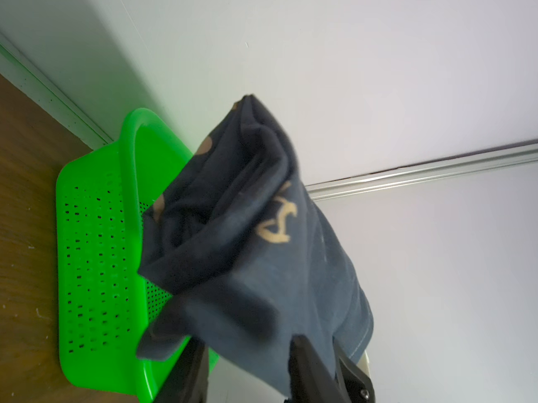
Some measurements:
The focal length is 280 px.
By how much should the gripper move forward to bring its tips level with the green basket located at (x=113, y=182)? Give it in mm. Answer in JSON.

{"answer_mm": 153}

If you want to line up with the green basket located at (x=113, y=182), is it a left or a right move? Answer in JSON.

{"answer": "left"}

